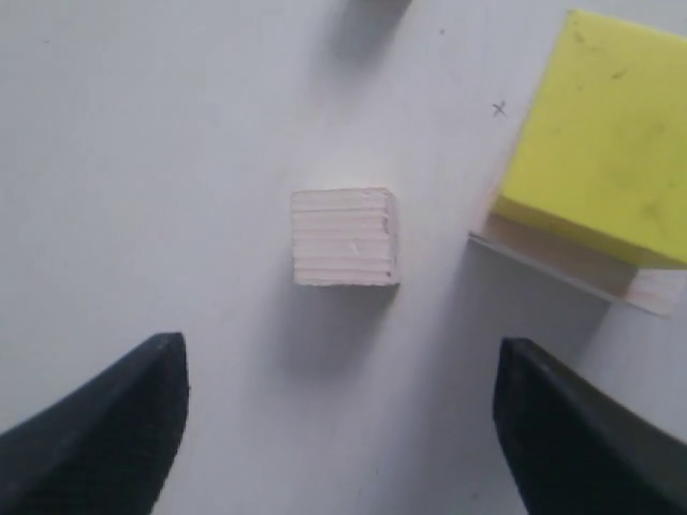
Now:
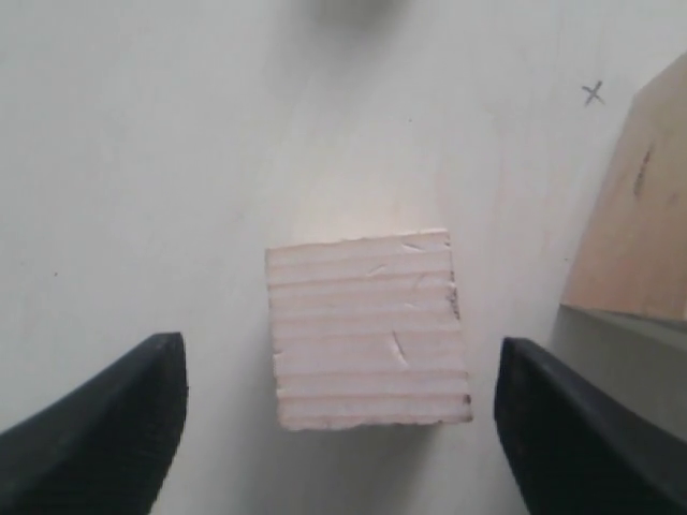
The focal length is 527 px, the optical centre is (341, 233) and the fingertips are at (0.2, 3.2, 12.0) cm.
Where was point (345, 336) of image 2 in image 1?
[329, 239]
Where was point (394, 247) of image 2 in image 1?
[357, 194]
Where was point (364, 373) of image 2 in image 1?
[337, 258]
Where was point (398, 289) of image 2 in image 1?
[358, 216]
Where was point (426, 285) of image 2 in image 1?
[372, 215]
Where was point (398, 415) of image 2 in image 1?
[352, 280]
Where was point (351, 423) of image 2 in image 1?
[329, 283]
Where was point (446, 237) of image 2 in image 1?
[384, 190]
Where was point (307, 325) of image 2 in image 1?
[310, 233]
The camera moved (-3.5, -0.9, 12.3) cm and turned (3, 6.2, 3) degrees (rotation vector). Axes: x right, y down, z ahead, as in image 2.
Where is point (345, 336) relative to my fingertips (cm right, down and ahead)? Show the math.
In image 1: (329, 239)
Lens distortion: small
Corrected for the turn = (329, 239) rotated by (-3, -6.2, -3) degrees = (273, 269)
Shift in x = 273 - 345 = -72 px
Pixels from centre = 273 - 341 = -68 px
Depth = (focal length * move right - pixels from centre * move ahead) / shift = (527 * (-3.5) - (-68) * 12.3) / (-72) = (-1844.5 - (-836.4)) / (-72) = -1008.1 / (-72) = 14.0 cm
Right of the camera = (x - centre x) * depth / focal length = (345 - 341) * 14.0 / 527 = 0.1 cm
Down from the camera = (y - centre y) * depth / focal length = (336 - 233) * 14.0 / 527 = 2.7 cm
Offset = (right, down, depth) - fingertips = (0.1, 2.7, 14.0) - (0.2, 3.2, 12.0) = (-0.1, -0.5, 2.0) cm
Between the fingers? no
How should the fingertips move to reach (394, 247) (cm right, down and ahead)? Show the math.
In image 1: (357, 194)
Lens distortion: small
Corrected for the turn = (357, 194) rotated by (-3, -6.2, -3) degrees = (299, 222)
Shift in x = 299 - 394 = -95 px
Pixels from centre = 299 - 341 = -42 px
Depth = (focal length * move right - pixels from centre * move ahead) / shift = (527 * (-3.5) - (-42) * 12.3) / (-95) = (-1844.5 - (-516.6)) / (-95) = -1327.9 / (-95) = 14.0 cm
Right of the camera = (x - centre x) * depth / focal length = (394 - 341) * 14.0 / 527 = 1.4 cm
Down from the camera = (y - centre y) * depth / focal length = (247 - 233) * 14.0 / 527 = 0.4 cm
Offset = (right, down, depth) - fingertips = (1.4, 0.4, 14.0) - (0.2, 3.2, 12.0) = (1.2, -2.8, 2.0) cm
Between the fingers? no
